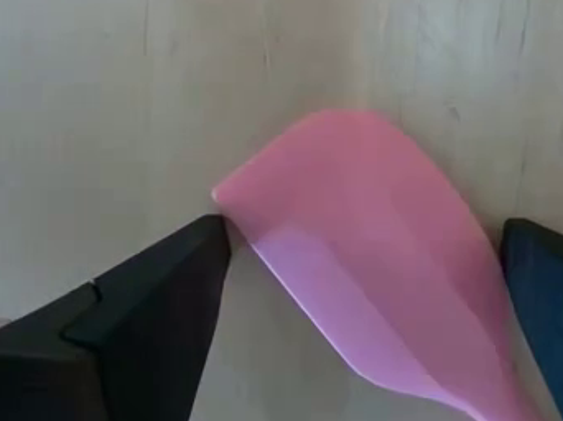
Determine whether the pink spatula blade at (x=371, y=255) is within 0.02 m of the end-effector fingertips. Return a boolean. True
